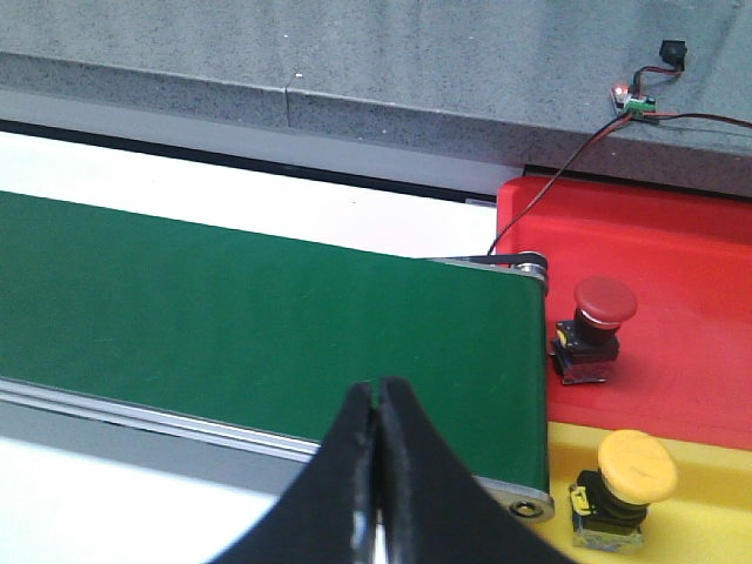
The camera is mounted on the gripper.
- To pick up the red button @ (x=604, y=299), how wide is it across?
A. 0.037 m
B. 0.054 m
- A
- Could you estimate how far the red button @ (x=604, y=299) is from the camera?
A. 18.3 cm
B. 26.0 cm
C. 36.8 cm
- C
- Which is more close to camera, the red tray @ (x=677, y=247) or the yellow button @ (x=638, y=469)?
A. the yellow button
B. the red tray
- A
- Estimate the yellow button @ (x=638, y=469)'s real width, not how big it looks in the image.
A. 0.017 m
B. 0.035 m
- B
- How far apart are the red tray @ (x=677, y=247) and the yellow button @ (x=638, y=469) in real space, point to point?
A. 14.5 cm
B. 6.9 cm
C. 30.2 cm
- C
